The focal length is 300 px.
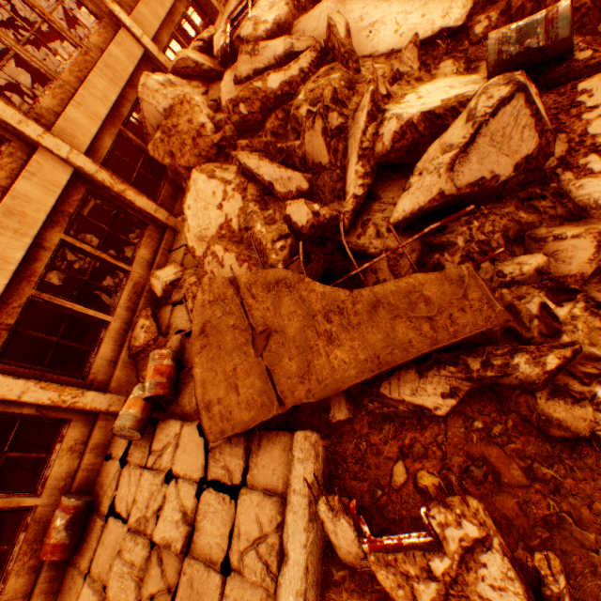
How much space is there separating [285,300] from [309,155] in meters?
2.81

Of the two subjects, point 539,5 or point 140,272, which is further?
point 140,272

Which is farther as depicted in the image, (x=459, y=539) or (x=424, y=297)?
(x=424, y=297)

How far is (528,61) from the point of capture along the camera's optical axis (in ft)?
12.4

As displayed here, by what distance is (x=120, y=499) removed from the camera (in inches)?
217

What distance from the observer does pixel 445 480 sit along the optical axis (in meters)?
2.90

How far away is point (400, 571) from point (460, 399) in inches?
64.5

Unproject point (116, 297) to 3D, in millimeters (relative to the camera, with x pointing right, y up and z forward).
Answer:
(-4484, 80, 7340)

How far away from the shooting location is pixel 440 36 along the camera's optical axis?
5.45 meters

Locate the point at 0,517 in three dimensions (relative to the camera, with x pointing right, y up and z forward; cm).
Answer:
(-746, -541, 748)

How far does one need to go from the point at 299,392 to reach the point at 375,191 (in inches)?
112

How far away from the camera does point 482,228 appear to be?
11.3ft

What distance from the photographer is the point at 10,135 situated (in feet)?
20.3

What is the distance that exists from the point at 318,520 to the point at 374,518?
2.04 feet

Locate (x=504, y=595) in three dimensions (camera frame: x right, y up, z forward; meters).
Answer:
(1.40, -2.03, 2.06)

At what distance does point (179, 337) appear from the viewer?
6434 millimetres

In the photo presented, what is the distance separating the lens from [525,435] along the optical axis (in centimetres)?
298

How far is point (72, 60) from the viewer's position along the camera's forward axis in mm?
7473

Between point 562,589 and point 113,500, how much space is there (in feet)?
21.9

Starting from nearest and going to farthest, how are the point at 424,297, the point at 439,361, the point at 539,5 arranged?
the point at 424,297, the point at 439,361, the point at 539,5

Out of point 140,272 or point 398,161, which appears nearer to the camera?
point 398,161

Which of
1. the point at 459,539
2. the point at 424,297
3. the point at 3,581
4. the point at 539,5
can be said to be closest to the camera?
the point at 459,539

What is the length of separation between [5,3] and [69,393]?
42.7 feet
